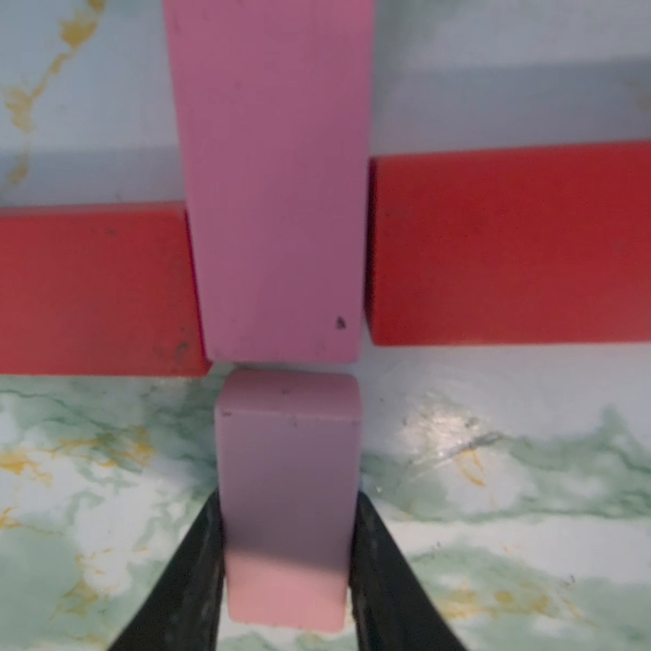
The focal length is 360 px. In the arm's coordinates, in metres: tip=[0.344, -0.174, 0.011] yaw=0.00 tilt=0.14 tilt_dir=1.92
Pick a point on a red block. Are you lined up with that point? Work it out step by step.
Red block: pixel (59, 290)
Spot straight below the gripper: (281, 512)
Error right in the picture ≈ -0.039 m
Error up in the picture ≈ 0.060 m
Picture right, in the arm's axes = (cos(yaw), sin(yaw)) = (cos(0.00), sin(0.00)) = (1.000, 0.000)
Picture up, in the arm's axes = (-sin(yaw), cos(yaw)) = (0.000, 1.000)
Move = error right · picture right + error up · picture up = -0.039 · (1.000, 0.000) + 0.060 · (0.000, 1.000) = (-0.039, 0.060) m
Target = tip + move = (0.344, -0.174) + (-0.039, 0.060) = (0.305, -0.114) m
Length of the move = √((-0.039)² + 0.060²) = 0.072 m
Lined up (within 0.02 m)? 0.072 ≥ 0.02, so no
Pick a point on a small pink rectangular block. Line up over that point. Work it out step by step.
Small pink rectangular block: pixel (287, 416)
Spot straight below the gripper: (281, 512)
Error right in the picture ≈ 0.002 m
Error up in the picture ≈ 0.035 m
Picture right, in the arm's axes = (cos(yaw), sin(yaw)) = (cos(0.00), sin(0.00)) = (1.000, 0.000)
Picture up, in the arm's axes = (-sin(yaw), cos(yaw)) = (0.000, 1.000)
Move = error right · picture right + error up · picture up = 0.002 · (1.000, 0.000) + 0.035 · (0.000, 1.000) = (0.002, 0.035) m
Target = tip + move = (0.344, -0.174) + (0.002, 0.035) = (0.346, -0.139) m
Length of the move = √(0.002² + 0.035²) = 0.035 m
Lined up before moving (within 0.02 m)? 0.035 ≥ 0.02, so no
